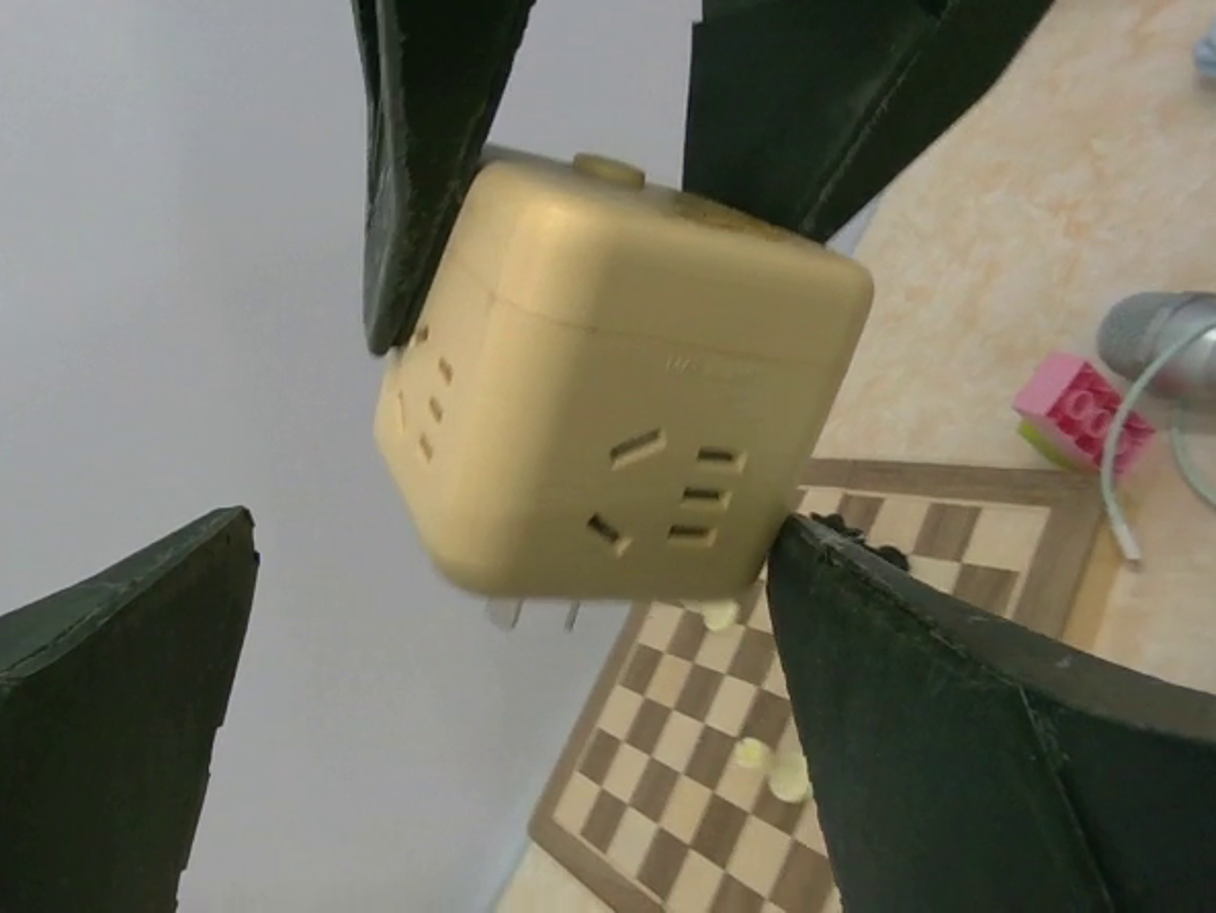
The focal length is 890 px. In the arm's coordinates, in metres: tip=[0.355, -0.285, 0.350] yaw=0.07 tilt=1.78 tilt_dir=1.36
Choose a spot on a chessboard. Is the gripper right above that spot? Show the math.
Chessboard: pixel (664, 821)
Going straight down, the gripper lands at: (501, 536)
Offset right in the picture ≈ -0.213 m (as if seen from straight overhead; perspective puts the point's pixel right of the landing spot)
Offset up in the picture ≈ 0.194 m (as if seen from straight overhead; perspective puts the point's pixel below the landing spot)
Picture right, in the arm's axes = (cos(yaw), sin(yaw)) = (cos(0.07), sin(0.07)) = (0.998, 0.070)
Picture up, in the arm's axes = (-sin(yaw), cos(yaw)) = (-0.070, 0.998)
Move = offset right × picture right + offset up × picture up = -0.213 × (0.998, 0.070) + 0.194 × (-0.070, 0.998) = (-0.226, 0.179) m
New position = tip + move = (0.355, -0.285) + (-0.226, 0.179) = (0.129, -0.106) m
Length of the move = √((-0.226)² + 0.179²) = 0.288 m
Lined up (within 0.02 m)? 0.288 ≥ 0.02, so no
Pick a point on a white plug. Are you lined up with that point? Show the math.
White plug: pixel (617, 371)
Going straight down, the gripper lands at: (501, 536)
Offset right in the picture ≈ 0.041 m
Offset up in the picture ≈ -0.017 m (as if seen from straight overhead; perspective puts the point's pixel above the landing spot)
Picture right, in the arm's axes = (cos(yaw), sin(yaw)) = (cos(0.07), sin(0.07)) = (0.998, 0.070)
Picture up, in the arm's axes = (-sin(yaw), cos(yaw)) = (-0.070, 0.998)
Move = offset right × picture right + offset up × picture up = 0.041 × (0.998, 0.070) + (-0.017) × (-0.070, 0.998) = (0.042, -0.014) m
New position = tip + move = (0.355, -0.285) + (0.042, -0.014) = (0.397, -0.299) m
Length of the move = √(0.042² + (-0.014)²) = 0.044 m
Lined up (within 0.02 m)? 0.044 ≥ 0.02, so no
